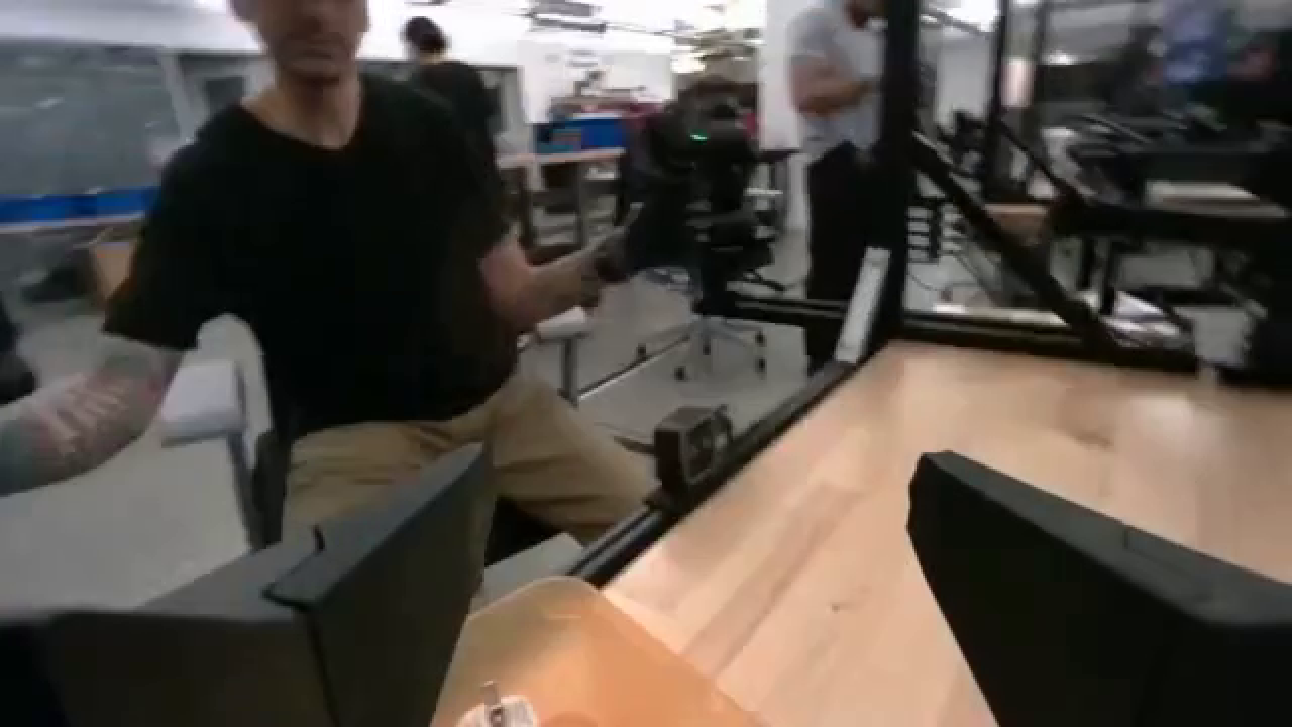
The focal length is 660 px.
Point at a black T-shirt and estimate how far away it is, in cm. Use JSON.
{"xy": [326, 243], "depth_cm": 64.1}
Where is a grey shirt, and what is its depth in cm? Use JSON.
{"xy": [854, 47], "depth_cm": 192.6}
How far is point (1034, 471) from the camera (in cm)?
48.5
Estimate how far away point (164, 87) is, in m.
4.105
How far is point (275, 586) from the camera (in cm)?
6.1
